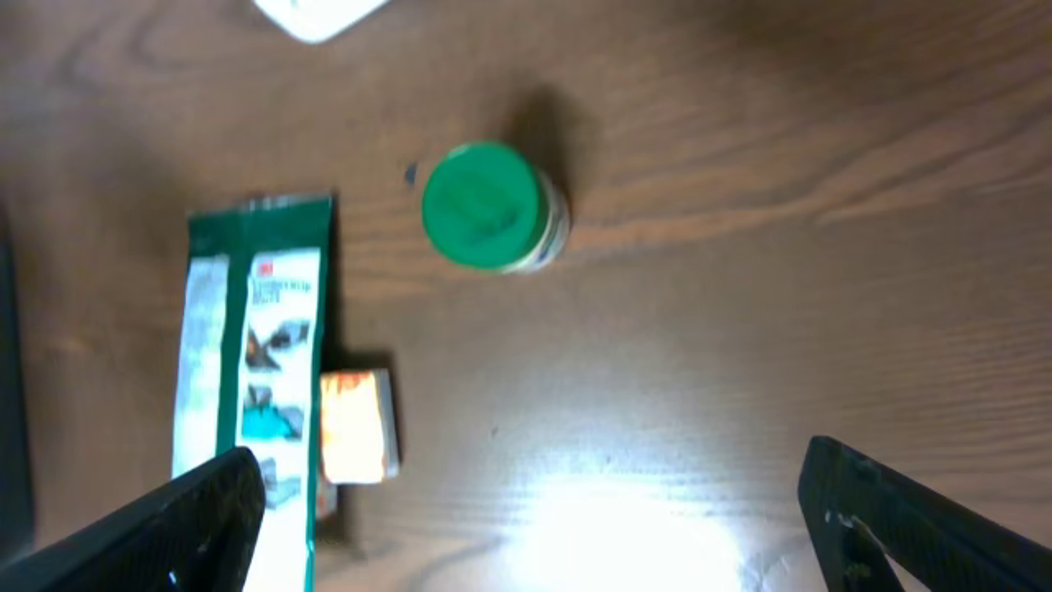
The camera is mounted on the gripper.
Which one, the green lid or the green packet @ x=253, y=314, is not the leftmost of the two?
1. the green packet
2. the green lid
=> 2. the green lid
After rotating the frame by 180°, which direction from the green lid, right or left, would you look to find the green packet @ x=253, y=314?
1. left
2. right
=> 2. right
